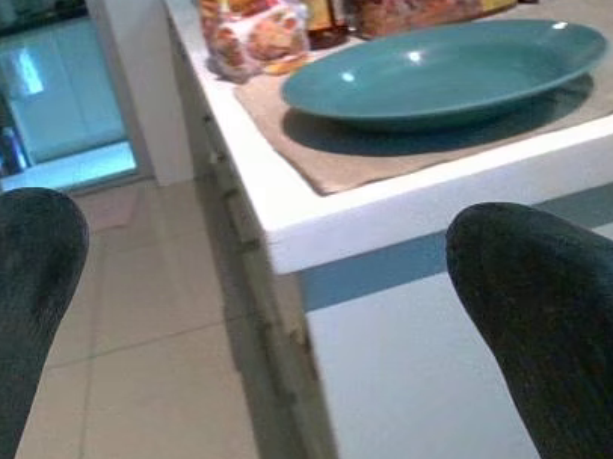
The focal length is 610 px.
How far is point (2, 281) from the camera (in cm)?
7.2
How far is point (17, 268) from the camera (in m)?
0.077
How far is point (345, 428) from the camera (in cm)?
43.2
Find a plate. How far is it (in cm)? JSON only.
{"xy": [406, 83], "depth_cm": 50.6}
